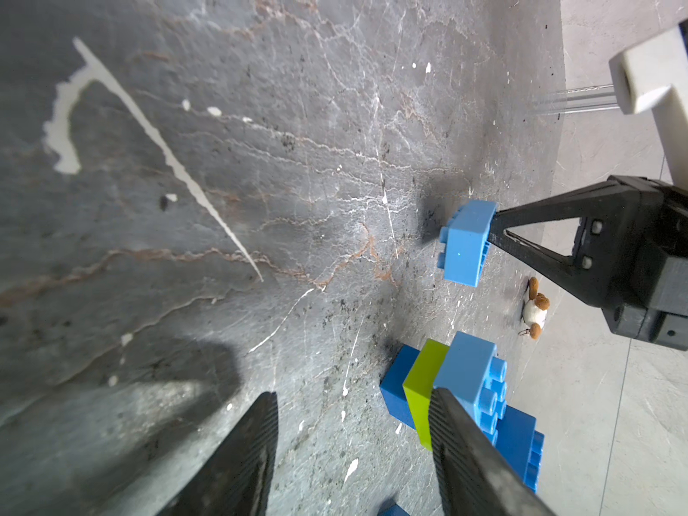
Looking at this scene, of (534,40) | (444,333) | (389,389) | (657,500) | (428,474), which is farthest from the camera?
(657,500)

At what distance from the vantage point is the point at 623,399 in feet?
1.87

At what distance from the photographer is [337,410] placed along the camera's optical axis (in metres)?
0.15

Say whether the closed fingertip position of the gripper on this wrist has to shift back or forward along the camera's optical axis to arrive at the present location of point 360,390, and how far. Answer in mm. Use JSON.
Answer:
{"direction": "forward", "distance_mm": 63}

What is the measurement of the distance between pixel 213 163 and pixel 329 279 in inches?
2.49

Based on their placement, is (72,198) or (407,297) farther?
(407,297)

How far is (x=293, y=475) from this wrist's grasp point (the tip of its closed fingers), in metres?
0.06

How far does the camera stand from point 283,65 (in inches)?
3.68

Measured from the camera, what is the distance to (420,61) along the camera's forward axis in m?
0.15

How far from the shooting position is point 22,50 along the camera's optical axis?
0.179 feet

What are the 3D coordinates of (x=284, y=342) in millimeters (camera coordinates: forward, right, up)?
(114, -23, -31)

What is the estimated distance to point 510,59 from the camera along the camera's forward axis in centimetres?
26.9

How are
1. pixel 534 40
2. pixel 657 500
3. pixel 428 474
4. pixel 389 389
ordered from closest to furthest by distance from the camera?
1. pixel 389 389
2. pixel 428 474
3. pixel 534 40
4. pixel 657 500

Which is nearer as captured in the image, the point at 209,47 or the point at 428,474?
the point at 209,47

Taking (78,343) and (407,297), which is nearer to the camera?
(78,343)

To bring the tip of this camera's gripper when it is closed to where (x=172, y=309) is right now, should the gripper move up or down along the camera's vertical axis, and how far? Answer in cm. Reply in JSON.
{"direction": "up", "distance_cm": 3.4}

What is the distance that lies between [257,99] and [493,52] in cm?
23.8

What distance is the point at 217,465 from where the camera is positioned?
6.9 centimetres

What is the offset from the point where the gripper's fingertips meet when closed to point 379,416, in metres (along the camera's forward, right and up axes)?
(0.084, 0.019, -0.044)

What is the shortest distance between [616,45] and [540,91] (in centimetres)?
28.2

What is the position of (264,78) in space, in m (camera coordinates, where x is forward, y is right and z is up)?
(0.090, -0.025, 0.053)

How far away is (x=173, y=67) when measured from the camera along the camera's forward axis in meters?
0.07

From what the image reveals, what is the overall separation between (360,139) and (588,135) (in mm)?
782

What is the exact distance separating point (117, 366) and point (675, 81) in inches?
9.54

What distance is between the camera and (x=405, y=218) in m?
0.17

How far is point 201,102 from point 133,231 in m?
0.04

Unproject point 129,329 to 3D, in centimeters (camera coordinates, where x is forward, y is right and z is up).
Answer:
(7.5, -5.4, -1.7)
